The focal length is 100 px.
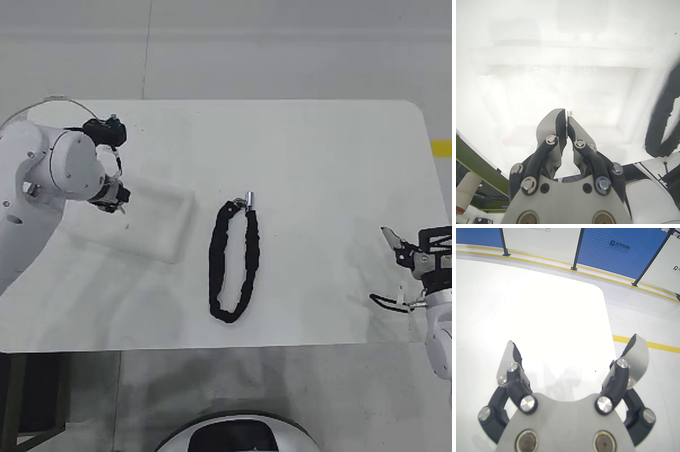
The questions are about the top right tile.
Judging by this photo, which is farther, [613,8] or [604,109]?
[604,109]

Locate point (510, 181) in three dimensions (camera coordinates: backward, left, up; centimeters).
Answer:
(-6.2, 3.8, -4.6)

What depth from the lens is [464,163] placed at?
0.912ft

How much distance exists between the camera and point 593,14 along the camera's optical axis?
0.136 m

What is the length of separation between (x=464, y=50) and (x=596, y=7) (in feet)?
0.666

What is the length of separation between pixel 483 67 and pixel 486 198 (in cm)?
71.7

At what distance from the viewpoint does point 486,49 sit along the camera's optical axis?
0.475 ft

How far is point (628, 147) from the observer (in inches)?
10.97

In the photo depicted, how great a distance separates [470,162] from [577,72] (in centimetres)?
41.9

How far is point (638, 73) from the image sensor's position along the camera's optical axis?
0.176 metres

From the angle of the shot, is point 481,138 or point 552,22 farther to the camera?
point 481,138

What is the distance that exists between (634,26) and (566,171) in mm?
378

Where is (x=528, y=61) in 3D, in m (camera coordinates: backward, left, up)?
(-0.154, 0.061, 0.078)

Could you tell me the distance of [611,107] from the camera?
0.202 meters

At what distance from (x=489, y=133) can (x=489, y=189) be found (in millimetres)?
457

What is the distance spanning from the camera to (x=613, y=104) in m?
0.199

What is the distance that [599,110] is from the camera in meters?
0.200

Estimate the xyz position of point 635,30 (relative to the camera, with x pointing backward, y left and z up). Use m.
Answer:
(-0.147, -0.101, 0.121)

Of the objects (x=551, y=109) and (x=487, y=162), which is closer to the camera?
(x=551, y=109)

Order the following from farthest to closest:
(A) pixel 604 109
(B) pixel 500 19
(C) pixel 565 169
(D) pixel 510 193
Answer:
(C) pixel 565 169 → (A) pixel 604 109 → (B) pixel 500 19 → (D) pixel 510 193

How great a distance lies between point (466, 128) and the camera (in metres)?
0.207

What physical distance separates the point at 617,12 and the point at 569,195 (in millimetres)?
212

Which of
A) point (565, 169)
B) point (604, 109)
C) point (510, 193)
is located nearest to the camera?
point (510, 193)
